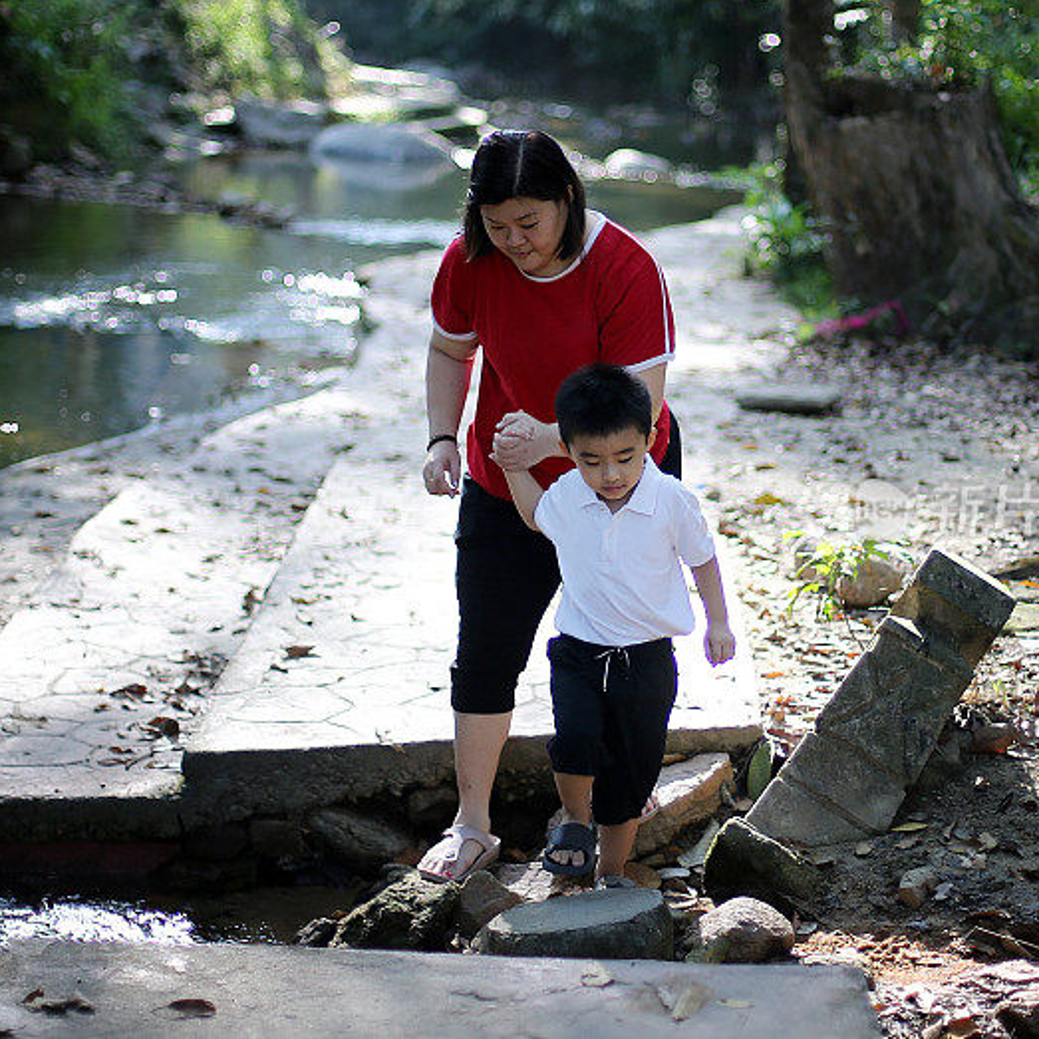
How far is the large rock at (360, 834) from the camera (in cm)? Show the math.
Opposite edges: (305, 825), (411, 858)
Actual span ≈ 28.4 cm
Span in the image = √((411 − 305)² + (858 − 825)²) = 111 px
Focal length ≈ 1520 px
Depth = focal length × actual span ÷ span in the image = 1520 × 28.4 ÷ 111 = 388.9 cm
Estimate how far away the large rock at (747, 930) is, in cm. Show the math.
Opposite edges: (693, 931), (794, 931)
Actual span ≈ 20.4 cm
Span in the image = 794 − 693 = 101 px
Depth = focal length × actual span ÷ span in the image = 1520 × 20.4 ÷ 101 = 307.0 cm
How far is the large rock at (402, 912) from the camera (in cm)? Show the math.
Opposite edges: (336, 924), (454, 929)
Actual span ≈ 25.5 cm
Span in the image = √((454 − 336)² + (929 − 924)²) = 118 px
Depth = focal length × actual span ÷ span in the image = 1520 × 25.5 ÷ 118 = 328.5 cm
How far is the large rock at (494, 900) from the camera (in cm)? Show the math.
Opposite edges: (459, 932), (516, 891)
Actual span ≈ 15.7 cm
Span in the image = √((516 − 459)² + (932 − 891)²) = 70 px
Depth = focal length × actual span ÷ span in the image = 1520 × 15.7 ÷ 70 = 340.9 cm
